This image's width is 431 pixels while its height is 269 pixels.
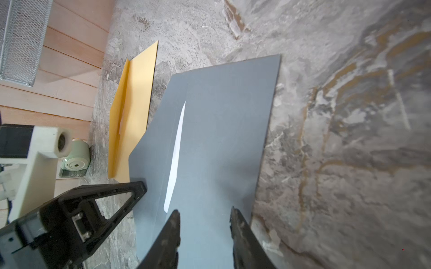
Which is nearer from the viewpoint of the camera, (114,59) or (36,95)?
(114,59)

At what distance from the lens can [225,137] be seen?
0.418ft

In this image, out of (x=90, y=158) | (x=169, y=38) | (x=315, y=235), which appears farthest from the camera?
(x=90, y=158)

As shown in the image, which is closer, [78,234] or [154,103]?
[78,234]

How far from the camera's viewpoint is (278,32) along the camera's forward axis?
110 mm

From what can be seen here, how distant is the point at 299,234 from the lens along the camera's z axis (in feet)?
0.282

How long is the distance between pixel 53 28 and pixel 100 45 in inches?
4.58

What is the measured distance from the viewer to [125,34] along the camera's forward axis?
1.172 feet

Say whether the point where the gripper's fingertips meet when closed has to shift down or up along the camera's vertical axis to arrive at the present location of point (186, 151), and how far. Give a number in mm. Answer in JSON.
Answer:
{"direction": "up", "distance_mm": 32}

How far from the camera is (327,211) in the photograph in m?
0.080

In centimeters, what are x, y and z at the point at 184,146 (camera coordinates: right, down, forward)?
(-2.4, 1.4, 16.0)

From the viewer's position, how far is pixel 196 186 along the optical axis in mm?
142

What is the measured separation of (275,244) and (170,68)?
20.3 cm

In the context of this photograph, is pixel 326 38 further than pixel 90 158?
No

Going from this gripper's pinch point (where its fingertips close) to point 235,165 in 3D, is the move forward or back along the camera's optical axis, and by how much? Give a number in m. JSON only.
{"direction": "forward", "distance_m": 0.023}

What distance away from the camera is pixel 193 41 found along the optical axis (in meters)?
0.177

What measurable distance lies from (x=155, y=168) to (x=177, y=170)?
4.5 cm

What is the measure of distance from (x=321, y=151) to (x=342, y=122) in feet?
0.058

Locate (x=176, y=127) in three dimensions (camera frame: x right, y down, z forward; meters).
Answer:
(-0.036, -0.005, 0.175)

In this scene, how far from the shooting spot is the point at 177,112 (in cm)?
17.8

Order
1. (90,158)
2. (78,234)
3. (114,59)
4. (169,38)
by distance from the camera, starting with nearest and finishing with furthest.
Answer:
(78,234) → (169,38) → (114,59) → (90,158)

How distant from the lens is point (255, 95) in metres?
0.115

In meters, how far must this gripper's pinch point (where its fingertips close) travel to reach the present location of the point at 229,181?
0.033

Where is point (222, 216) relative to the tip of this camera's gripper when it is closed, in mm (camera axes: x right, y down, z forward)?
(12, 12, 24)

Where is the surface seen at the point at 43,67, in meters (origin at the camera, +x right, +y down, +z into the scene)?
(-0.477, -0.178, 0.437)

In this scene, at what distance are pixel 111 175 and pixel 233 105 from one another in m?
0.270

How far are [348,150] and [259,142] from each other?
47 millimetres
